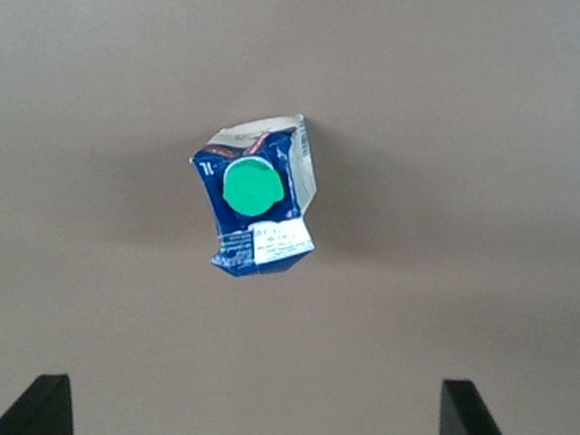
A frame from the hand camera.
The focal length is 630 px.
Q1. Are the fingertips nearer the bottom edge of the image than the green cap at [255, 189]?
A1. Yes.

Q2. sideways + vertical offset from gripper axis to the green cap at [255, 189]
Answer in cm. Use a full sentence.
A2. The sideways and vertical offset from the gripper's axis to the green cap at [255, 189] is 1.6 centimetres left and 2.3 centimetres up.

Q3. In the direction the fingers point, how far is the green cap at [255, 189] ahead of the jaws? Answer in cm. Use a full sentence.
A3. Ignoring sideways offset, the green cap at [255, 189] is ahead of the fingertips along the tool axis by 20.6 centimetres.

